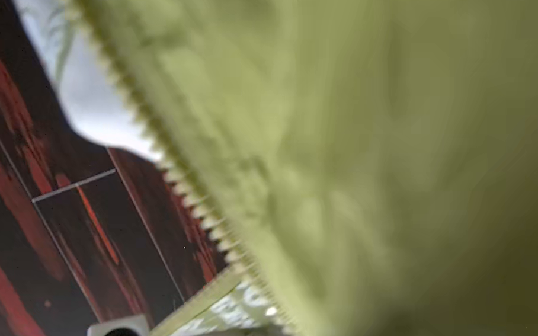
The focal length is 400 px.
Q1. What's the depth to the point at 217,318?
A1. 0.177 m

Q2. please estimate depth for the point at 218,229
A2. 0.094 m

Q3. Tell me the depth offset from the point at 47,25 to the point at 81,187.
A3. 0.566 m

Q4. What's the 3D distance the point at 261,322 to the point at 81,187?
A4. 0.573 m

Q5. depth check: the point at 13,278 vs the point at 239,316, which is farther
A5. the point at 13,278

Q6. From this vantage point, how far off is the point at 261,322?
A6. 0.179 m

